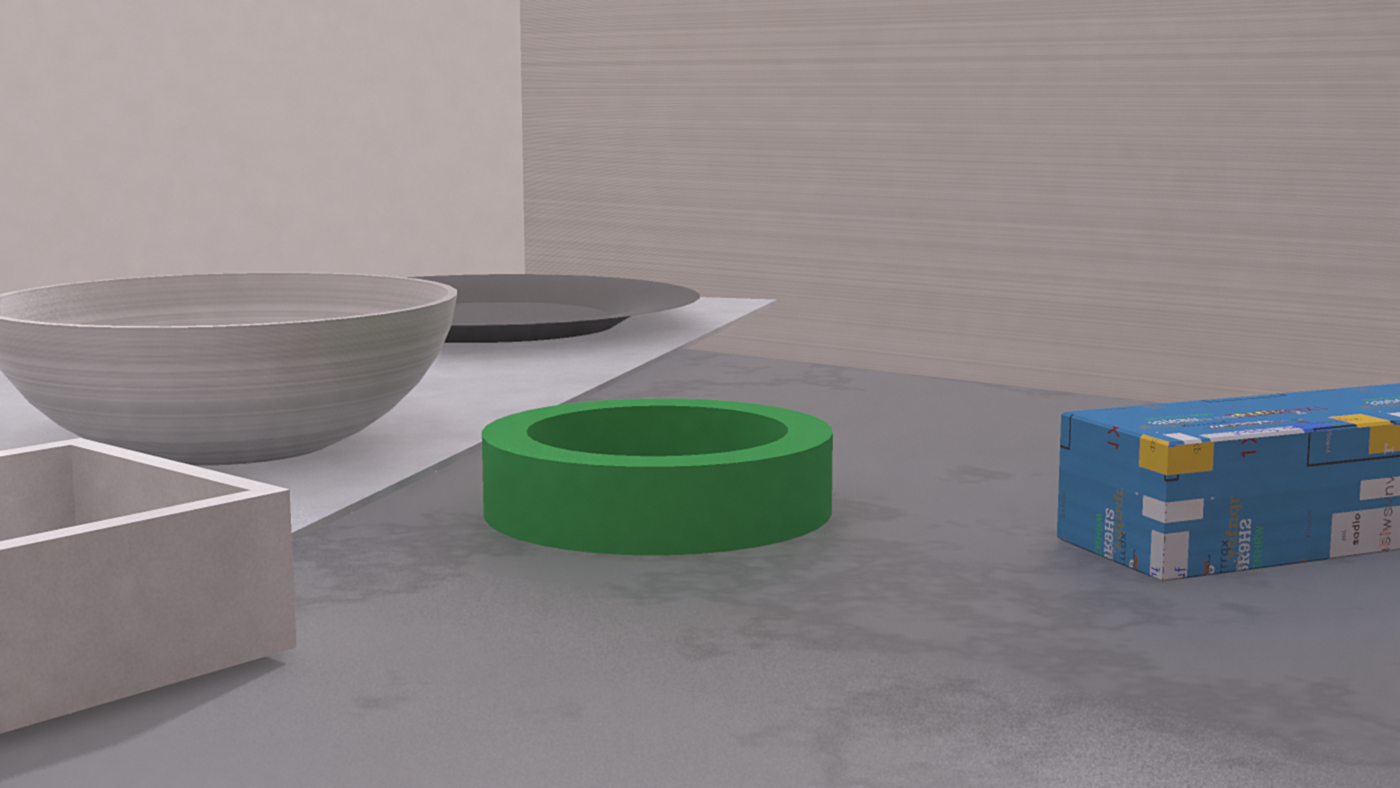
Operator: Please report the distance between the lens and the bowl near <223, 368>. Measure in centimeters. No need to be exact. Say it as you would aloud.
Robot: Fifty-one centimetres
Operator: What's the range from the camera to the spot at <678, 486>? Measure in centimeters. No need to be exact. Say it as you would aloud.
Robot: Forty-six centimetres
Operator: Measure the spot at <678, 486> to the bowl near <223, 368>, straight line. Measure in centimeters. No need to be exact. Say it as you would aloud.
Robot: Fifteen centimetres
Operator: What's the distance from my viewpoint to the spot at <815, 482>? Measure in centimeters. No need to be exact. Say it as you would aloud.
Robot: Forty-eight centimetres
